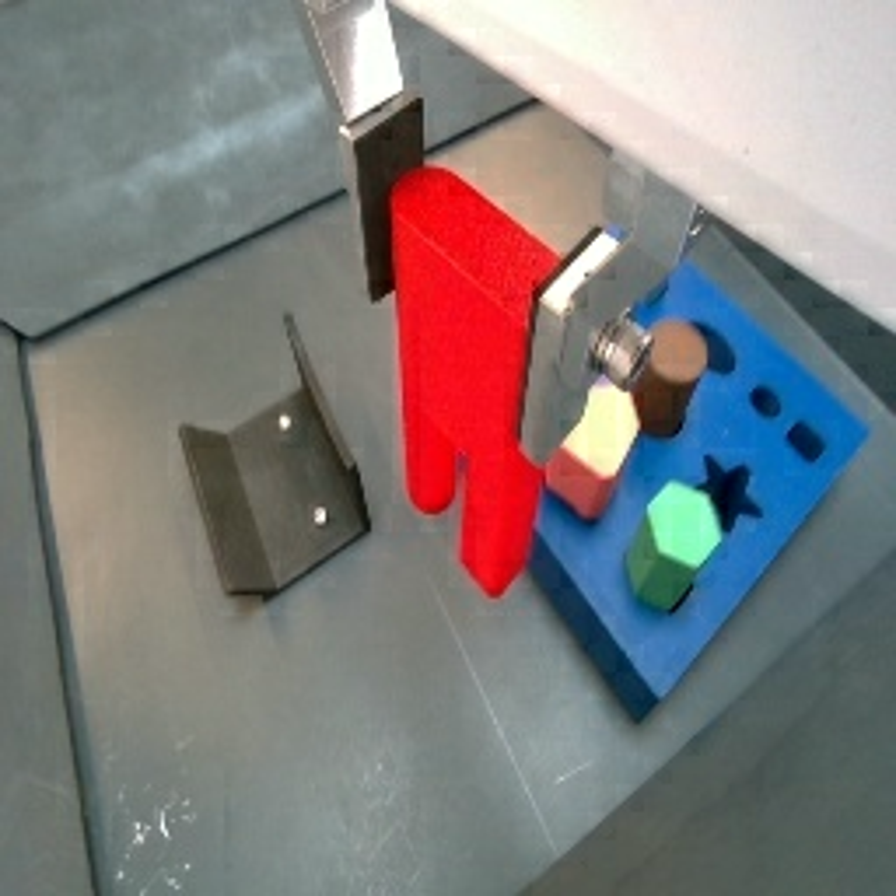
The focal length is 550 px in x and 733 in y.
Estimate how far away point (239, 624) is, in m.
0.394
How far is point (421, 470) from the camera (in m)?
0.194
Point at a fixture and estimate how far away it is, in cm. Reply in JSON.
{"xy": [271, 463], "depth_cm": 44.0}
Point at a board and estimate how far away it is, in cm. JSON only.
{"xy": [754, 526], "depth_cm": 35.9}
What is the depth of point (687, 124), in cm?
6.8
